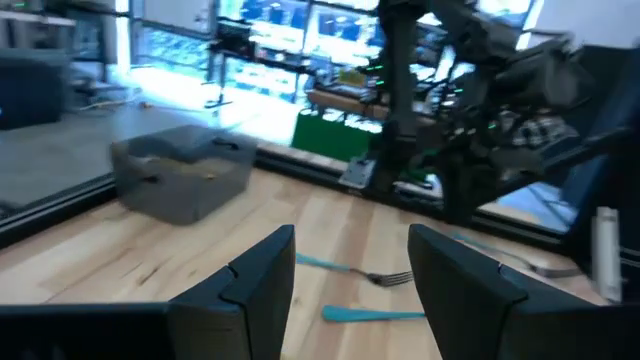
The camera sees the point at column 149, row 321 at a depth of 3.5 centimeters.
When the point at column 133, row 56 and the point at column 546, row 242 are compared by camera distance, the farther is the point at column 133, row 56.
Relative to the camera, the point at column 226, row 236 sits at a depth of 43.1 centimeters.
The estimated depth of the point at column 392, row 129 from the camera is 57.7 centimeters.
